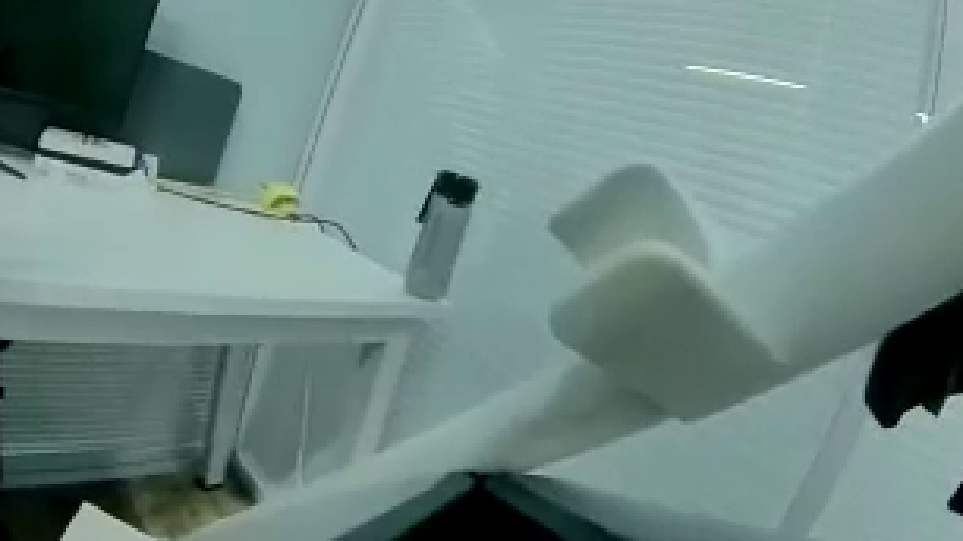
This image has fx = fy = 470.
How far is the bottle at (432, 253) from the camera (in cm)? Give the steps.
Actual size ≈ 20.4 cm
Edges: (419, 298), (457, 174)
Size in the image = √((457 − 419)² + (298 − 174)²) = 130 px
Depth = focal length × actual size / size in the image = 470 × 20.4 / 130 = 73.8 cm
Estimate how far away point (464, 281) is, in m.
0.848
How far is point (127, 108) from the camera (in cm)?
69.7
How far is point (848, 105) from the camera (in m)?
0.520
